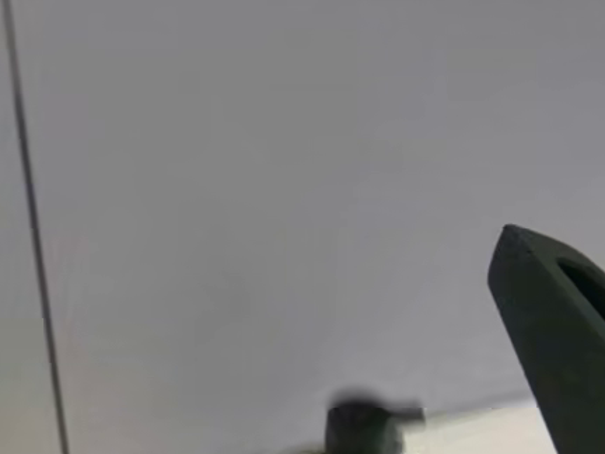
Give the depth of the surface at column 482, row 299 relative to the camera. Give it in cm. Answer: 63.7
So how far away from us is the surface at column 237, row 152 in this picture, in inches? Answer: 19.2
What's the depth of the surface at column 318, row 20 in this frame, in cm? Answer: 46.5
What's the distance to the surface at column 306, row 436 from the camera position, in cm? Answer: 64.4
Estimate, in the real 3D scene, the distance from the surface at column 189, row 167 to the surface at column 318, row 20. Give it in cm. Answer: 9.7
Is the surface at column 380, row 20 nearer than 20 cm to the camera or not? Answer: No.
